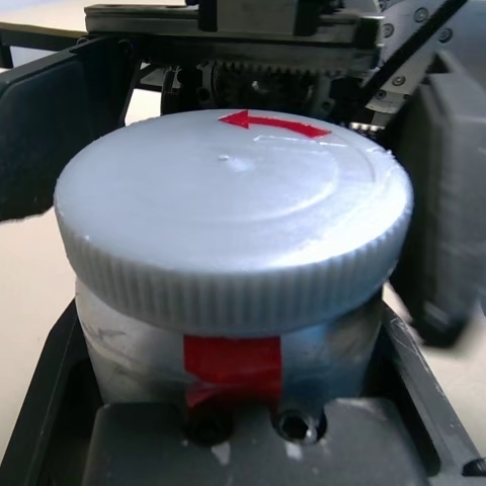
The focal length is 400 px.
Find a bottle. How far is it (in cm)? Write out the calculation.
Location: (231, 348)
Opposite edges: (67, 250), (392, 268)
Apparent span = √((392 - 67)² + (268 - 250)²) = 325 px
Actual span ≈ 5.2 cm
Distance = focal length × actual span / apparent span = 400 × 5.2 / 325 = 6.4 cm
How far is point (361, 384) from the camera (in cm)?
7.7
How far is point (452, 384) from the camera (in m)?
0.251
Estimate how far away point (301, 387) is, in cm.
6.5
